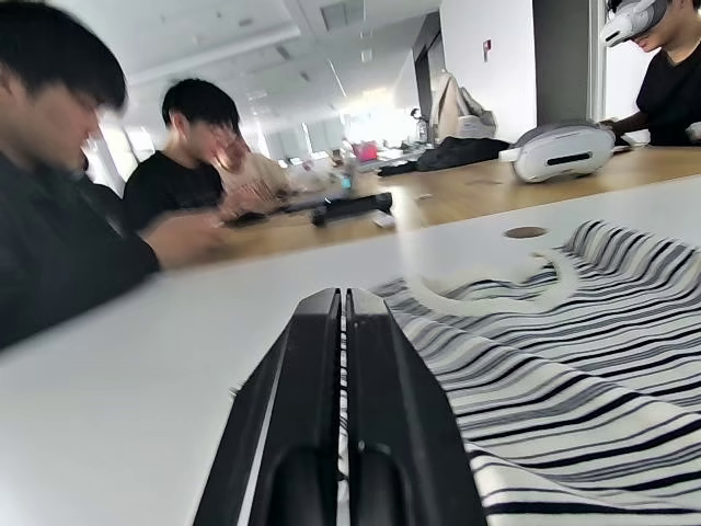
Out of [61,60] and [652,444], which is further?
[61,60]

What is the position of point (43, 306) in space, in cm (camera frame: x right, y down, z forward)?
(-38.0, 2.9, 40.4)

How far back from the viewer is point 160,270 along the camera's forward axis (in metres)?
0.54

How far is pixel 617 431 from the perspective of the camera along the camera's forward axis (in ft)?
0.49

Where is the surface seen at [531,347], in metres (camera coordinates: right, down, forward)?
(0.113, 0.041, 0.211)

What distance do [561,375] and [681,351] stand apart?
0.07m

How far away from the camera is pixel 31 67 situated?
1.426 feet

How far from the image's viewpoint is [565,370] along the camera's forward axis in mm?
185

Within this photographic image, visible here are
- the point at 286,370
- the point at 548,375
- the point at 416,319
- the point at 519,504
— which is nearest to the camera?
the point at 286,370

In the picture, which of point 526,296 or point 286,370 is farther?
point 526,296

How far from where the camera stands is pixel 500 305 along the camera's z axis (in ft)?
0.86

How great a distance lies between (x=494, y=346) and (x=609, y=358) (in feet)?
0.20

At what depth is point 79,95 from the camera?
0.48 m

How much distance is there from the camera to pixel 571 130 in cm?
63.6

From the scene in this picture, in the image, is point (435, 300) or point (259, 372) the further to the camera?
point (435, 300)

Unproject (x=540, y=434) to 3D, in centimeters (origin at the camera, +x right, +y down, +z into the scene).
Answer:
(8.8, 7.1, 15.6)

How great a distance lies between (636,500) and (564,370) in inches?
2.78

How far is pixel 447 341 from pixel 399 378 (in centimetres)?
17.9

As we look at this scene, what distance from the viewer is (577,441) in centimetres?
15.0

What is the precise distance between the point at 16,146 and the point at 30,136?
22 millimetres

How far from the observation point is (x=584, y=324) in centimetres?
22.3

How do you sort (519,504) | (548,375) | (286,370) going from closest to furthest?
1. (286,370)
2. (519,504)
3. (548,375)

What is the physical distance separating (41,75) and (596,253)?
0.71 meters
